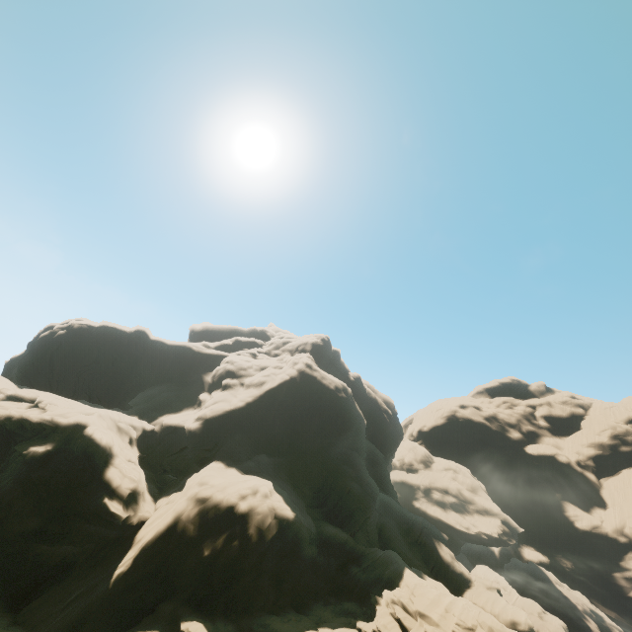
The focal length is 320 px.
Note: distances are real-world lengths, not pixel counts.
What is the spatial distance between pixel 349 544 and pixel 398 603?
9.43 metres

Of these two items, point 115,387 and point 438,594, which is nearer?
point 438,594

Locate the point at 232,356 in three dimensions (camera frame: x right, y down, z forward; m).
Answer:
(-12.78, 6.28, 48.41)

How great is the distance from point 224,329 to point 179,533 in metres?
48.5

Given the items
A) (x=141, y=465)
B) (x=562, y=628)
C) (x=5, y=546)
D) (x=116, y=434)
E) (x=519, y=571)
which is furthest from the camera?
(x=519, y=571)

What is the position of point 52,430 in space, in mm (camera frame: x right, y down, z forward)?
(-19480, 8443, 23391)

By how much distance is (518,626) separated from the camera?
3228cm

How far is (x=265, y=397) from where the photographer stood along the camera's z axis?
38.2 m

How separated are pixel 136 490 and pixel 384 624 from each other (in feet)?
62.3

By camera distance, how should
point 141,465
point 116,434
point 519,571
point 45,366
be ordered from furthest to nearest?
point 519,571 > point 45,366 > point 141,465 > point 116,434

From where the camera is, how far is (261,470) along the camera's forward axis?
3081 cm

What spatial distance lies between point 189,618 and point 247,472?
11.9m

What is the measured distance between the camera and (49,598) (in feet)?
68.9

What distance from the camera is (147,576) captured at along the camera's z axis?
19828 millimetres

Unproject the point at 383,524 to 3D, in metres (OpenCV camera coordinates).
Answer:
(8.10, 25.01, 37.84)

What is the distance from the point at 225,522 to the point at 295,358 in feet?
85.7

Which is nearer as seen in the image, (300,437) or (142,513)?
(142,513)

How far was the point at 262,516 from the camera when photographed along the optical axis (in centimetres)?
2323

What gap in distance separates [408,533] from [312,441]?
18.6 metres

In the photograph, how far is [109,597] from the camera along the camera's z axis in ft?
60.4

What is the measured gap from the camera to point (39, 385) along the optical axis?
43.0 m

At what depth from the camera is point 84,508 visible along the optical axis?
20.3 m

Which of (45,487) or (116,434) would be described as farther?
(116,434)
